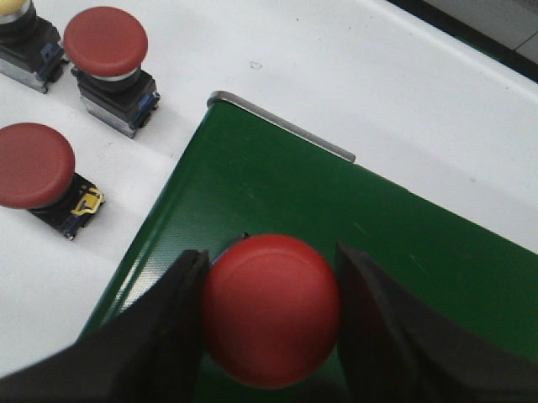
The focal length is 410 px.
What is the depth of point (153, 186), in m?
0.257
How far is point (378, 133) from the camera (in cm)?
30.6
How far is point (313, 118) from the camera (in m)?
0.298
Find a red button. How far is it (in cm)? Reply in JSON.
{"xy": [36, 154], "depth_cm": 17.5}
